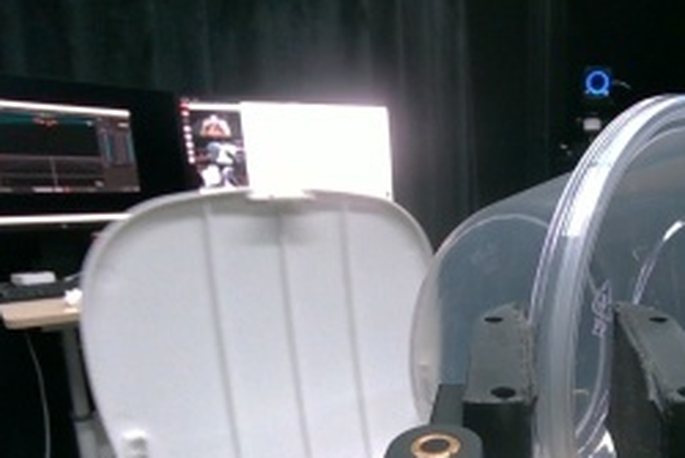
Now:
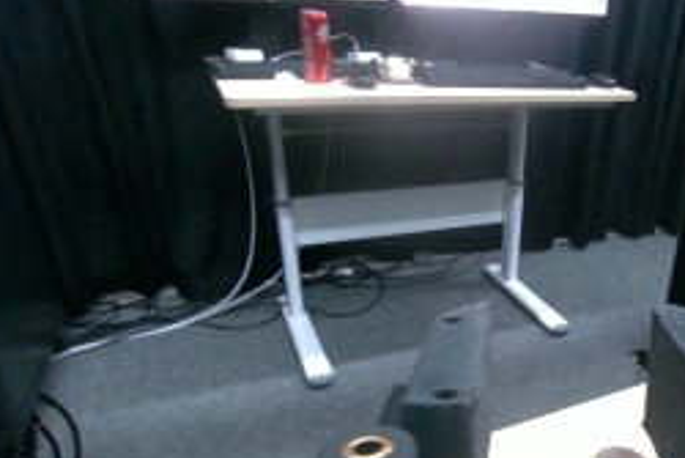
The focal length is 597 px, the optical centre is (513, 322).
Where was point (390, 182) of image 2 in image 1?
hidden
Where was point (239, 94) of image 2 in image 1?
[22, 315]
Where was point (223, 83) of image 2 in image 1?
[4, 307]
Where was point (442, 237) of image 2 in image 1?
hidden
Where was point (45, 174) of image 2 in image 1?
out of view
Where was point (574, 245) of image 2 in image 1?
hidden
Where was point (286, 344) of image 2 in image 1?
out of view
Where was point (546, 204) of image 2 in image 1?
hidden
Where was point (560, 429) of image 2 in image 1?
out of view
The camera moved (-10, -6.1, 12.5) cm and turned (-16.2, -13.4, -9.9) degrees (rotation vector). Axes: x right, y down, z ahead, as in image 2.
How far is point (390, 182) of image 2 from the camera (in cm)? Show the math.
In image 1: hidden, so can't triangulate
Estimated depth ~ 186.9 cm
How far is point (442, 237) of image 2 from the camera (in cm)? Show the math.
In image 1: hidden, so can't triangulate
Estimated depth ~ 220.9 cm
